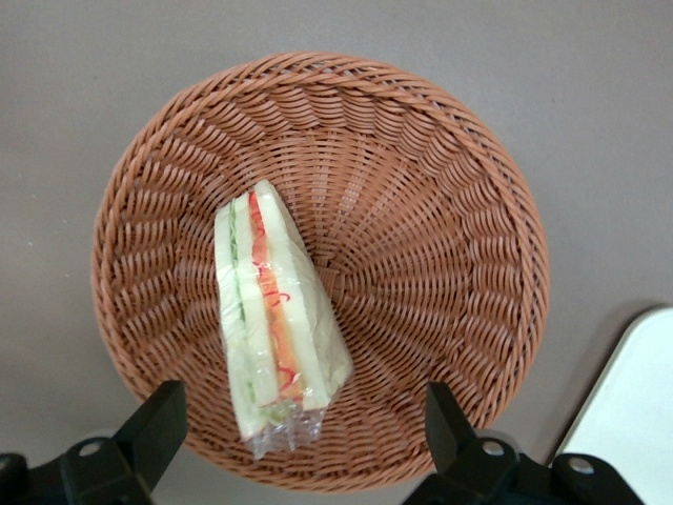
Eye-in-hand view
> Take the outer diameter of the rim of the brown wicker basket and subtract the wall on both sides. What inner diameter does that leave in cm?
27.2
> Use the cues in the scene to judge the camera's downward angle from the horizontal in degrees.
77
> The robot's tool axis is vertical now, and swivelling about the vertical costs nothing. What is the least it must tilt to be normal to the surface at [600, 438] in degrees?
0
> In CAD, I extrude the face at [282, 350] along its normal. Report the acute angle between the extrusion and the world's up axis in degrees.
45
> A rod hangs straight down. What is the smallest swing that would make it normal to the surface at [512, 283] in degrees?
62
